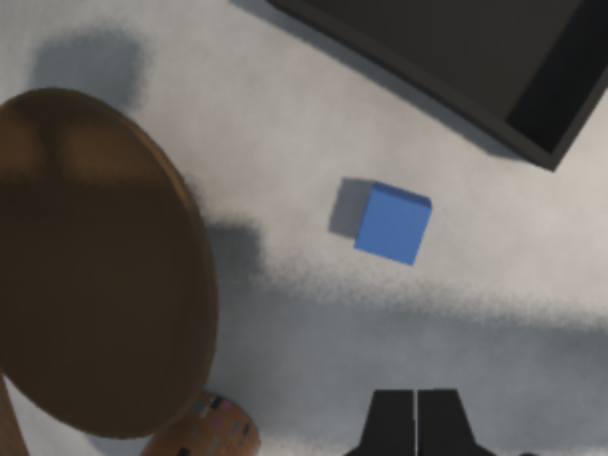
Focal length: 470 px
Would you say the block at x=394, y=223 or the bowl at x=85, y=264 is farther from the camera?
bowl

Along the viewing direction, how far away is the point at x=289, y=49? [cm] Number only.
23.3

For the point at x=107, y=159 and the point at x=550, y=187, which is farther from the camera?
point at x=107, y=159

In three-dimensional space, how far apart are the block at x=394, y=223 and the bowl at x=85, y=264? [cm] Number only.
20.4

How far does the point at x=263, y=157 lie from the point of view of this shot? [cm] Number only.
24.9

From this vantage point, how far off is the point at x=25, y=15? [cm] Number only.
26.3

